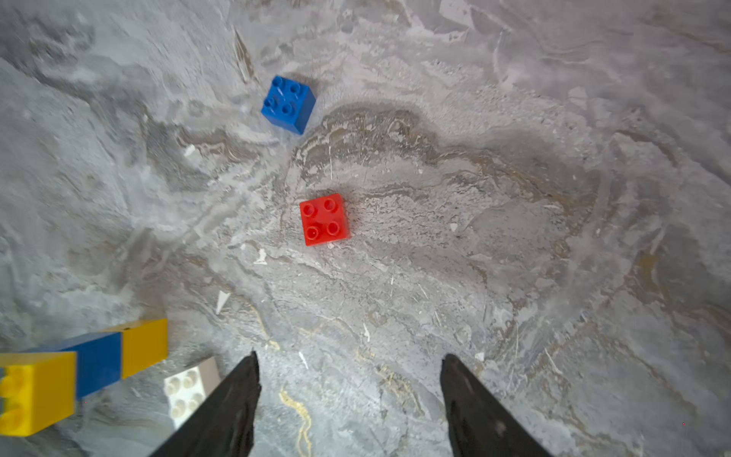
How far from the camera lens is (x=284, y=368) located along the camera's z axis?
0.206 meters

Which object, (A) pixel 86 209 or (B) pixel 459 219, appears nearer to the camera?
(B) pixel 459 219

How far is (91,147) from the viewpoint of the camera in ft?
0.863

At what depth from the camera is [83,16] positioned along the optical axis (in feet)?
0.926

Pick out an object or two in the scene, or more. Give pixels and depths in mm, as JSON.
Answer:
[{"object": "red brick", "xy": [324, 219], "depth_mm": 192}]

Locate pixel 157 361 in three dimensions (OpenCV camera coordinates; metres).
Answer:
(-0.164, 0.107, 0.216)

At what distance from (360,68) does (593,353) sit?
0.261m

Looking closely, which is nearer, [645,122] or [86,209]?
[645,122]

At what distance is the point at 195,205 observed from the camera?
0.770 feet

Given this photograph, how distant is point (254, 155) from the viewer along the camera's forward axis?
229mm

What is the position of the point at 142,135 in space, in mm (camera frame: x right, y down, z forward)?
(-206, -84, 253)

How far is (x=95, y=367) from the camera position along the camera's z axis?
0.169 metres

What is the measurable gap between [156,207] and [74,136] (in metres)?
0.131

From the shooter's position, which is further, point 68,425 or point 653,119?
point 68,425

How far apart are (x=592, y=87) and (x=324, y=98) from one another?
20.2 cm

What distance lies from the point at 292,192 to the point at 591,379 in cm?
24.8

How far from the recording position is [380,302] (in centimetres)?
19.8

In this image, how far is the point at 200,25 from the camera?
9.94 inches
